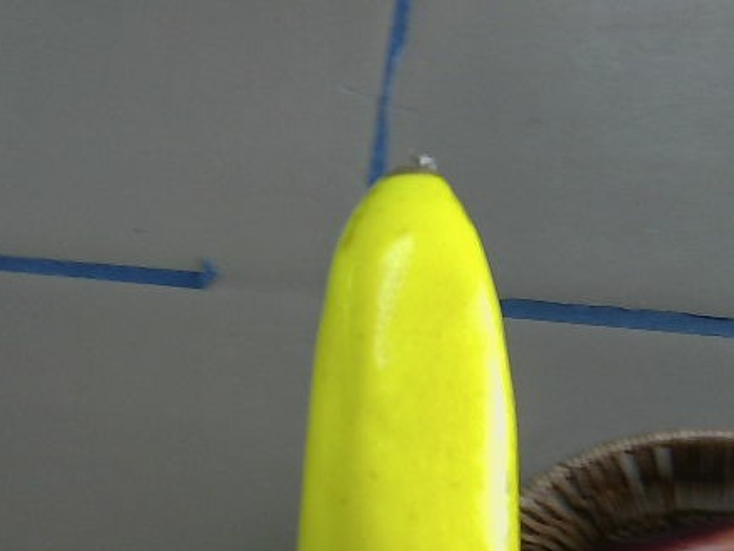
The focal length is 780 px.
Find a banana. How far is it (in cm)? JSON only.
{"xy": [408, 530], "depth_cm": 11.8}
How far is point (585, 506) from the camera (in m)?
0.346
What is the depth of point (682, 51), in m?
0.392
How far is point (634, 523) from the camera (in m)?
0.342
